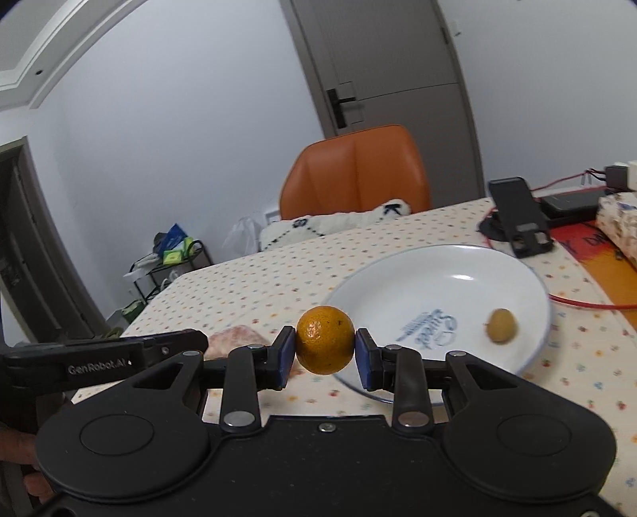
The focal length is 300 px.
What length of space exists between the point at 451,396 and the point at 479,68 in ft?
5.402

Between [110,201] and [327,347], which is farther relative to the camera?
[110,201]

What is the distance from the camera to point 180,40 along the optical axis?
1338 mm

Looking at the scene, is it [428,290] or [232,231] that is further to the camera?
[232,231]

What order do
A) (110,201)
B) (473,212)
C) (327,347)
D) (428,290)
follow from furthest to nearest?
(110,201)
(473,212)
(428,290)
(327,347)

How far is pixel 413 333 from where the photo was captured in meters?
0.264

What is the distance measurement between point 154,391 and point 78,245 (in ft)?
9.935

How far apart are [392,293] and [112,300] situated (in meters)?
2.987

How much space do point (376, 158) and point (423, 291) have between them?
586 millimetres

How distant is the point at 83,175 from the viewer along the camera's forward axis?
1768 millimetres

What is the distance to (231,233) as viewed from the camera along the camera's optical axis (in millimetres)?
1658

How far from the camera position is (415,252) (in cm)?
32.9

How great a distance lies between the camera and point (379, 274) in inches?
12.87

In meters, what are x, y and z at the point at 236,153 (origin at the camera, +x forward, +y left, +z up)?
(1.697, 0.563, 0.674)

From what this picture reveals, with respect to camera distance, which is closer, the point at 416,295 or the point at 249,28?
the point at 416,295

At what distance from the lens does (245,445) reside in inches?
1.91

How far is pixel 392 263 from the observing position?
331 millimetres

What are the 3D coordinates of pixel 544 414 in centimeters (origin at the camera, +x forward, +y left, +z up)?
(4.8, -5.0, -3.5)

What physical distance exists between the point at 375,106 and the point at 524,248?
1488 millimetres

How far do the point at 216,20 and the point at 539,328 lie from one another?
2.090 metres

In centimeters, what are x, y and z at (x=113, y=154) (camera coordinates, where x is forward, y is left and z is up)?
(169.9, 161.4, 81.3)

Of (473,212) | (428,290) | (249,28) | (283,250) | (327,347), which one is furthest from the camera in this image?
(249,28)

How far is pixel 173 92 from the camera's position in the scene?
150.9 cm
